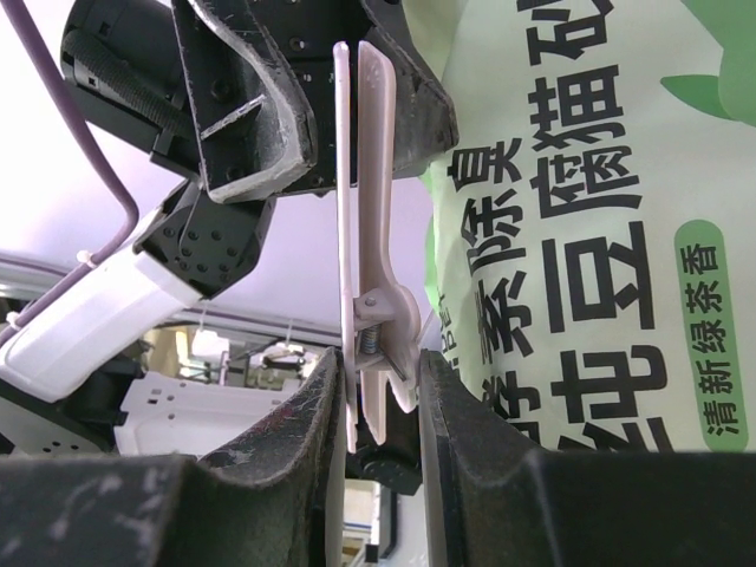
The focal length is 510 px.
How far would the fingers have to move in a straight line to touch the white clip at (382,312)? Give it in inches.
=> 0.7
